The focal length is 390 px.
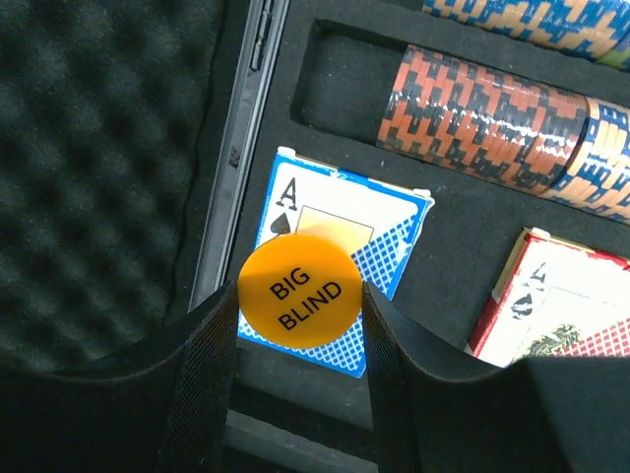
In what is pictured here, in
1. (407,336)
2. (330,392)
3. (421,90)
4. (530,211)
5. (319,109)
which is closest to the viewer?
(407,336)

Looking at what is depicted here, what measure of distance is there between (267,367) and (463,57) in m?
0.18

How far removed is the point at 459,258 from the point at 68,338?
17.9cm

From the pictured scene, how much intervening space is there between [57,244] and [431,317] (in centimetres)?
16.2

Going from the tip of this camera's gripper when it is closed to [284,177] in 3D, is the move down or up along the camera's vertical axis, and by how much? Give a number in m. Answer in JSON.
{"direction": "up", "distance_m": 0.045}

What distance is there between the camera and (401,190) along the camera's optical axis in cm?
15.4

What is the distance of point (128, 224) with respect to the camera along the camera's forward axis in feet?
0.55

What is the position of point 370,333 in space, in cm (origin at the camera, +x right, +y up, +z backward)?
(1.5, -2.7, -11.4)

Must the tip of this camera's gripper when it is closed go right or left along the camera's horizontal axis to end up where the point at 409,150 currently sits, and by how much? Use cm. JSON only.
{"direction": "right", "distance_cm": 4.3}

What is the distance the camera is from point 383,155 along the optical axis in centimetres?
16.0

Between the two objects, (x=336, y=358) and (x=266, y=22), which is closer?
(x=266, y=22)

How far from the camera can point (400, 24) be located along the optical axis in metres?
0.14

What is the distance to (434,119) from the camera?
13.8 cm

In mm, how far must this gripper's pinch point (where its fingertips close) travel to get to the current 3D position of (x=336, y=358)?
50

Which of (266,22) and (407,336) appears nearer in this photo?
(407,336)

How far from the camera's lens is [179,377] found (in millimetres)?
77

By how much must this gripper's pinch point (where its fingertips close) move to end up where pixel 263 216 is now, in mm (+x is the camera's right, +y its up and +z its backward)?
(-17, 30, -17)

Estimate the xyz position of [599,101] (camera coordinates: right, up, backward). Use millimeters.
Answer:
(102, 50, -137)

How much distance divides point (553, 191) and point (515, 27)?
6.2 centimetres

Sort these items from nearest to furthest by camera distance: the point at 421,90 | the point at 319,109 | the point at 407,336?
the point at 407,336, the point at 421,90, the point at 319,109

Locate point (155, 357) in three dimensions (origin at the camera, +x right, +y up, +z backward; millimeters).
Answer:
(-33, -24, -78)

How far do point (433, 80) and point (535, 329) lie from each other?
111mm

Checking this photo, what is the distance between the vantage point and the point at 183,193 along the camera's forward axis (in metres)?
0.17

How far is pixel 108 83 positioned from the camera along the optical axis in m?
0.14

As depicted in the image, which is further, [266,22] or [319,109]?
[319,109]

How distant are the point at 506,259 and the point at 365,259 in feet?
0.20

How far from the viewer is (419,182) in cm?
16.0
